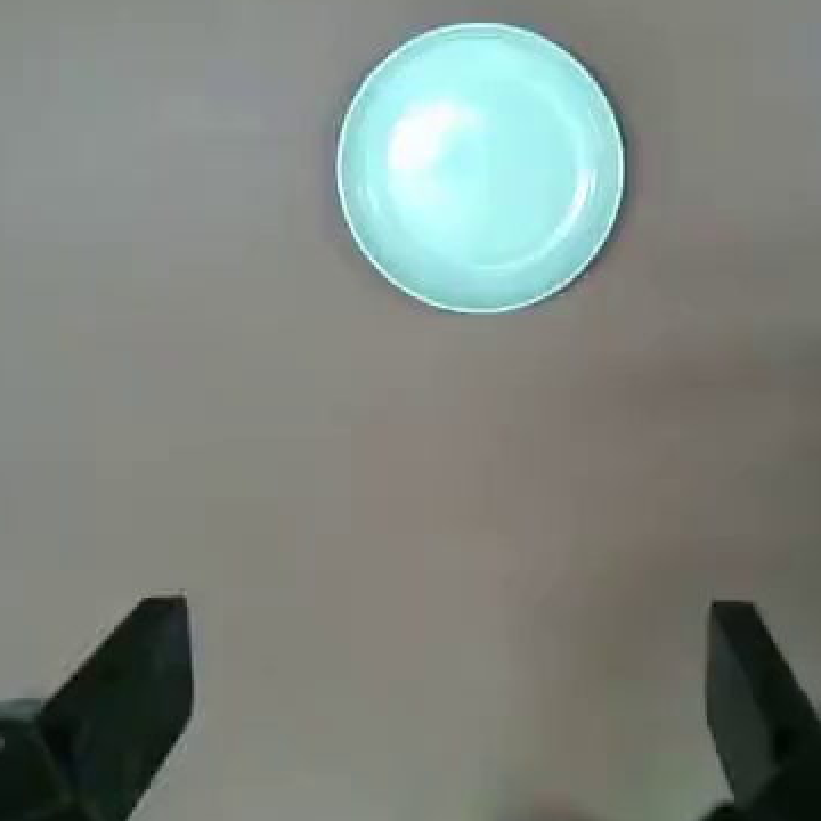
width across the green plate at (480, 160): 20 cm
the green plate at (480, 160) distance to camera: 63 cm
